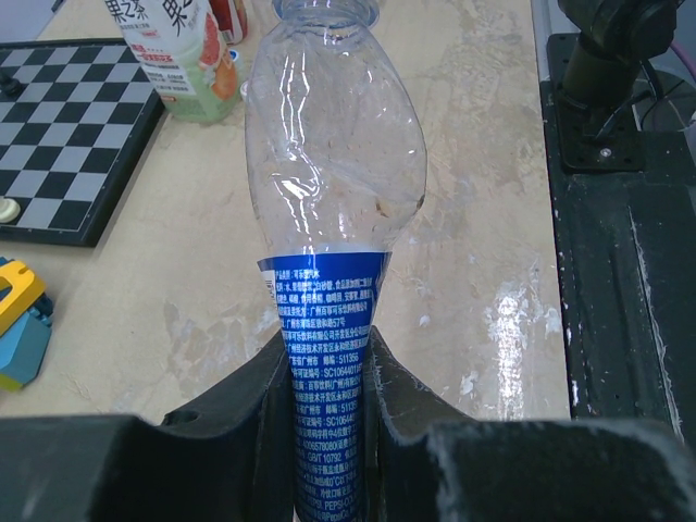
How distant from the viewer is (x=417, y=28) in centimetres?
53.3

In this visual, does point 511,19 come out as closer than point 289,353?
No

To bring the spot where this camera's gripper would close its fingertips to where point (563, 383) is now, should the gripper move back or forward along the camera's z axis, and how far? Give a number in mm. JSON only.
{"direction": "forward", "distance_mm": 161}

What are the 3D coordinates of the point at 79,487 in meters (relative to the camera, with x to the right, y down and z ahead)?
(-0.021, 0.017, 0.032)

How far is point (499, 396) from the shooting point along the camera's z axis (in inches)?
12.20

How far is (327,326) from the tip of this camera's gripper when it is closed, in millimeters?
49

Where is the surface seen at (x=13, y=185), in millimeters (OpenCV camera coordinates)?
(-363, -84, 446)

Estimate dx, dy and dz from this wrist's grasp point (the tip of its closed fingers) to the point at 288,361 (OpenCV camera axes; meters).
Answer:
(-0.009, 0.000, -0.040)

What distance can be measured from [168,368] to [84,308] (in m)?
0.111

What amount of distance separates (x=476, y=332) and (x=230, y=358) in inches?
7.92

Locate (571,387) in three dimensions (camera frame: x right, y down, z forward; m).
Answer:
(0.157, 0.090, 0.306)

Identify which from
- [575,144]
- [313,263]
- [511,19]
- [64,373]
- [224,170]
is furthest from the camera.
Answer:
[511,19]

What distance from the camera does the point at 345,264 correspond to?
102 mm

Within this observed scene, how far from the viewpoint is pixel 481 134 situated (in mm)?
435

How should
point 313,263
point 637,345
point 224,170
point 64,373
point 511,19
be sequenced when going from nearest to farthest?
1. point 313,263
2. point 637,345
3. point 64,373
4. point 224,170
5. point 511,19

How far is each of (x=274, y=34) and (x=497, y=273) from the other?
28.9 centimetres

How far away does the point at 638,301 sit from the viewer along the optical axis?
0.326 metres

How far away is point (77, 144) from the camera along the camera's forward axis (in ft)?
1.526

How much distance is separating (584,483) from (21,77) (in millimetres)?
730

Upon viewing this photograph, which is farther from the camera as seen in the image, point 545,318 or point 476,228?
point 476,228

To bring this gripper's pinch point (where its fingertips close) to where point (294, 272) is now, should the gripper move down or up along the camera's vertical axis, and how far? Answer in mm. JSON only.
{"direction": "up", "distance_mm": 23}

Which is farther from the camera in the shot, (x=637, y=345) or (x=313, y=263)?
(x=637, y=345)

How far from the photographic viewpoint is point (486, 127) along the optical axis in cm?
43.9

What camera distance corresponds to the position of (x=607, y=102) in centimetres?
40.0

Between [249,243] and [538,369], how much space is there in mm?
271

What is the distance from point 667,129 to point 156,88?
52.2cm

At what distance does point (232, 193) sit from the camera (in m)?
0.434
